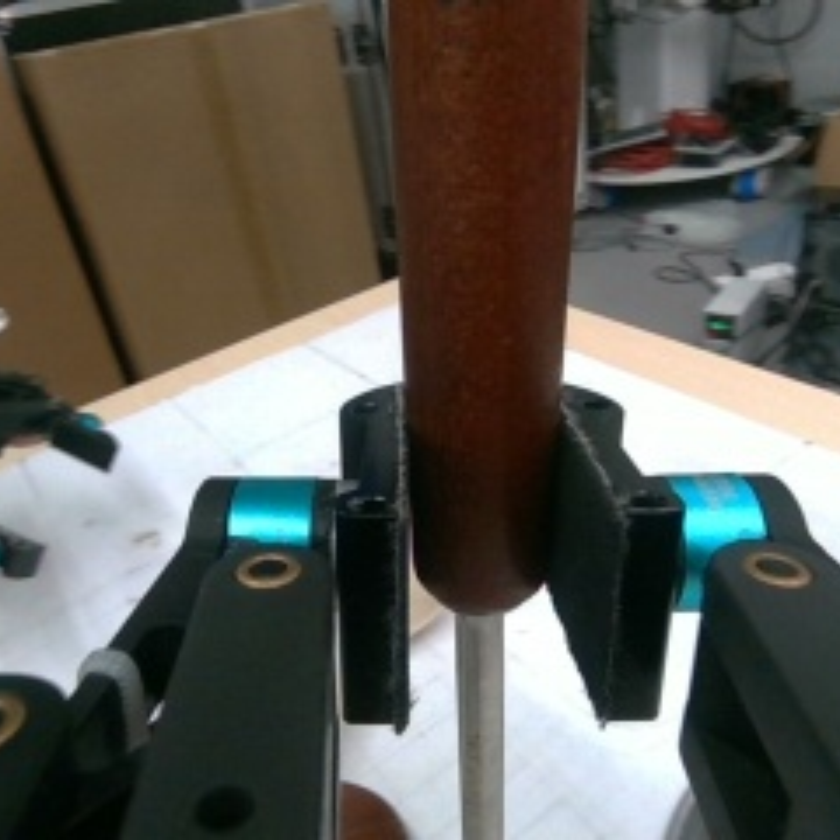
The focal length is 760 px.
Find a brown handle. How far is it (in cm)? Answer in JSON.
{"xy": [484, 54], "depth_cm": 7.0}
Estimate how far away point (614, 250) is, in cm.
257.9
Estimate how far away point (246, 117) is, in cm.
191.2
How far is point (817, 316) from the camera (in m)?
1.621
